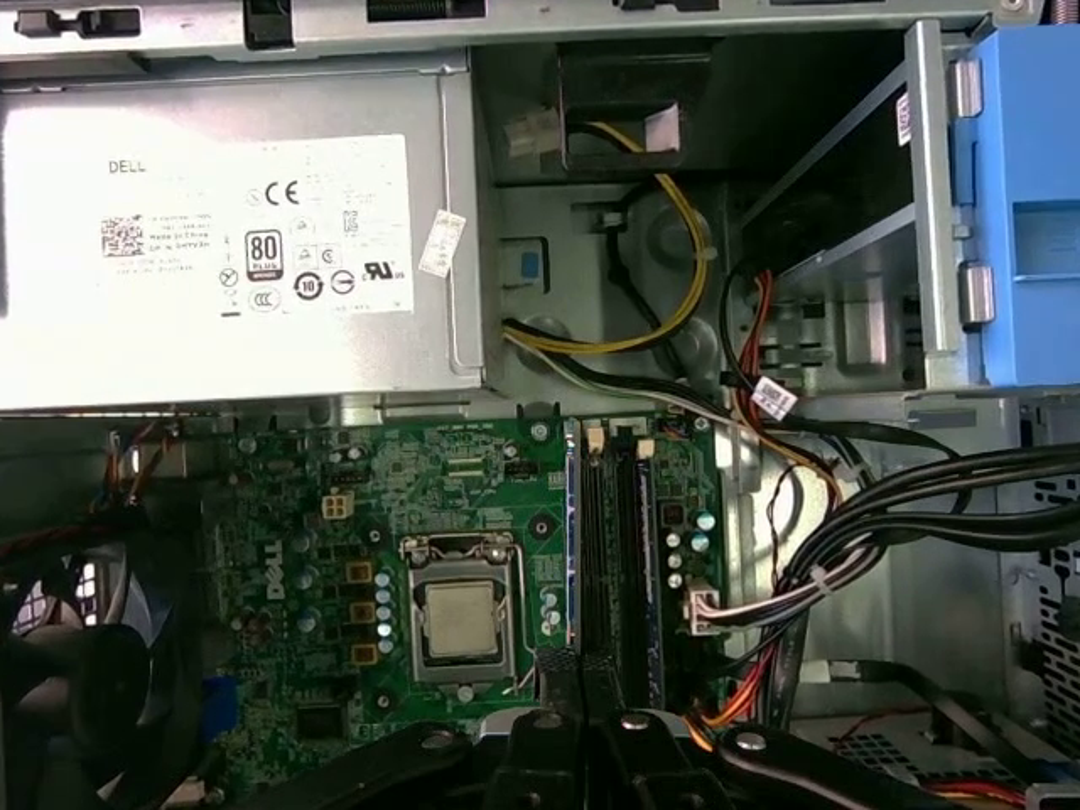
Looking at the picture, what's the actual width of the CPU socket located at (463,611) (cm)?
About 4.4 centimeters across.

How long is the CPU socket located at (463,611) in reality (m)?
0.065 meters, roughly.

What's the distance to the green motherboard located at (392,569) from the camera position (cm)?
The depth is 29.9 centimeters.

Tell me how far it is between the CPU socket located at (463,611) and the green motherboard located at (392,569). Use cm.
Just about 3.7 centimeters.

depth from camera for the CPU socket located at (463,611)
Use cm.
Maybe 29.5 centimeters.

